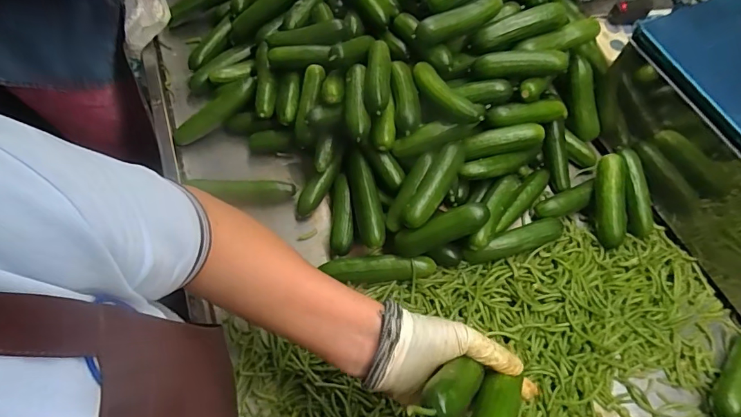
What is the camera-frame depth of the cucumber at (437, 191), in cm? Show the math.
Opposite edges: (460, 142), (410, 229)
Real size parallel to the image plane ≈ 11.4 cm
Size in pixels = √((460 - 410)² + (229 - 142)²) = 100 px
Focal length ≈ 430 px
Distance from the camera = focal length · real size / size in pixels = 430 · 11.4 / 100 = 49.0 cm
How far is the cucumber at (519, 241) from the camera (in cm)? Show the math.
Opposite edges: (463, 259), (563, 226)
Real size parallel to the image plane ≈ 12.8 cm
Size in pixels = √((563 - 463)² + (259 - 226)²) = 105 px
Distance from the camera = focal length · real size / size in pixels = 430 · 12.8 / 105 = 52.4 cm
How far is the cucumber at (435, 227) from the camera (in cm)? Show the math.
Opposite edges: (393, 250), (488, 210)
Real size parallel to the image plane ≈ 11.8 cm
Size in pixels = √((488 - 393)² + (250 - 210)²) = 103 px
Distance from the camera = focal length · real size / size in pixels = 430 · 11.8 / 103 = 49.3 cm
